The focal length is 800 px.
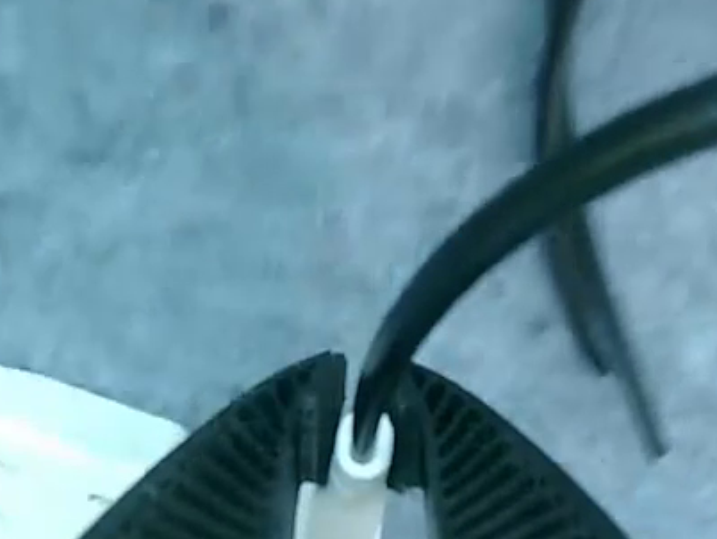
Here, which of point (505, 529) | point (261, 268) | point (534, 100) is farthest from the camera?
point (261, 268)

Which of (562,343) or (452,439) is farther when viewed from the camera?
(562,343)

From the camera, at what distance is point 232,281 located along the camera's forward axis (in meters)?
0.163

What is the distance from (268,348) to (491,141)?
63mm

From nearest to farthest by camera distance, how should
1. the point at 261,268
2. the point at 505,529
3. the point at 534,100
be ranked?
the point at 505,529 < the point at 534,100 < the point at 261,268

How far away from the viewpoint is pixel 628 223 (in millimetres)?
146

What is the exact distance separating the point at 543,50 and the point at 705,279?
0.175ft

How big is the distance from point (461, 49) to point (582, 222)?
38 mm

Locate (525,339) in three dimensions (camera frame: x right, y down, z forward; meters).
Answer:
(0.033, 0.014, 0.158)

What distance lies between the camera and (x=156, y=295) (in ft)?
0.548

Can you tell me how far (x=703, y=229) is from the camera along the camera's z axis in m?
0.144

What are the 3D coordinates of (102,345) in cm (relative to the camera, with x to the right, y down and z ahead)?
(-5.3, 1.6, 17.4)

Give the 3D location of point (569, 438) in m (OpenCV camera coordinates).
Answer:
(0.044, 0.035, 0.165)

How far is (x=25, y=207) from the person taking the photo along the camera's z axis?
0.164 meters

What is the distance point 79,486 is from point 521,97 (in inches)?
4.42

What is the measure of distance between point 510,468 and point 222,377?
84 millimetres

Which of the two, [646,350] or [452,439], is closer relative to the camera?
[452,439]

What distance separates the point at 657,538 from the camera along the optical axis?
6.72 inches

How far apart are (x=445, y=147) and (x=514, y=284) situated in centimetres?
3.0

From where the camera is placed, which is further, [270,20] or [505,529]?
[270,20]

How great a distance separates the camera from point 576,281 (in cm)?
15.1

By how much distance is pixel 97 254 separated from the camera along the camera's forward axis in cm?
16.5

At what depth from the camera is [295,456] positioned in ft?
0.363
